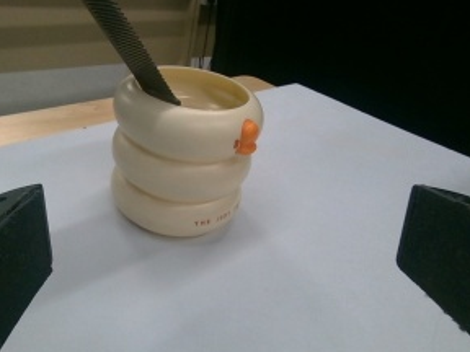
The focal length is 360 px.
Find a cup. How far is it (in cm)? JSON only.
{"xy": [181, 145], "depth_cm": 21.1}
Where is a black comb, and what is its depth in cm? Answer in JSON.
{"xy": [118, 20], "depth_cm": 18.6}
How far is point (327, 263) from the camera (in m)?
0.268
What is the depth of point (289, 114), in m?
0.489
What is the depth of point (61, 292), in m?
0.214
